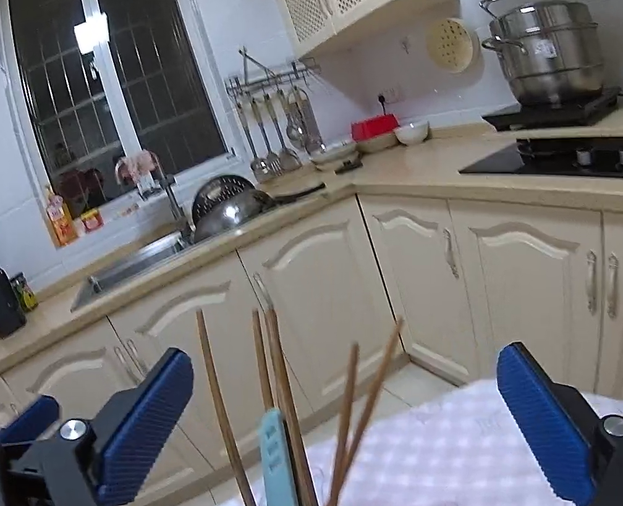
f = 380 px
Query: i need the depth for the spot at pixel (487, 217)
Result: ~78.2 centimeters
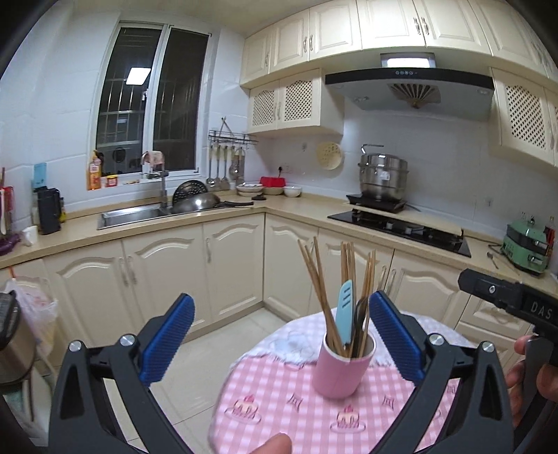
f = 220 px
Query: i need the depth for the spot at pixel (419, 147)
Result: ~107.9 centimeters
